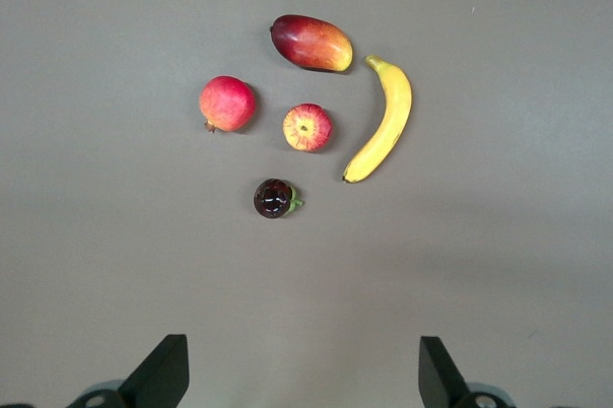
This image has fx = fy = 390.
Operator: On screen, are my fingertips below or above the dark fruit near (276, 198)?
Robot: Below
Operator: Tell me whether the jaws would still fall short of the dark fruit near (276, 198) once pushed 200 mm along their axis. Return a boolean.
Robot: True
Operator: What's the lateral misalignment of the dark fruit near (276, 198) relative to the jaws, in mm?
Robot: left 69
